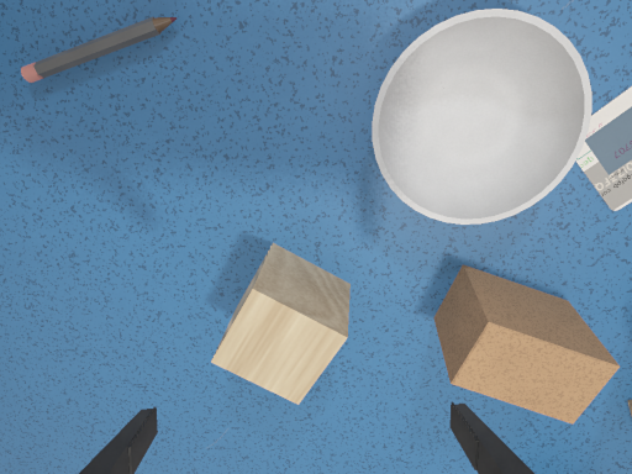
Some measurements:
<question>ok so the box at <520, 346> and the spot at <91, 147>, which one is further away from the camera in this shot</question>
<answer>spot at <91, 147></answer>
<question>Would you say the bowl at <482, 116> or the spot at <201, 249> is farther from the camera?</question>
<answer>spot at <201, 249></answer>
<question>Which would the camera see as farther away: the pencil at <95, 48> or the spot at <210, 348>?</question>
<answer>spot at <210, 348></answer>
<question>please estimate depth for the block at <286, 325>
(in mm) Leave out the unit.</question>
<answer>225</answer>
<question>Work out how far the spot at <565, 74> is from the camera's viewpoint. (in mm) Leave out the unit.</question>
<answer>197</answer>
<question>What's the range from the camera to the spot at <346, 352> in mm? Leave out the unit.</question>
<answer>296</answer>
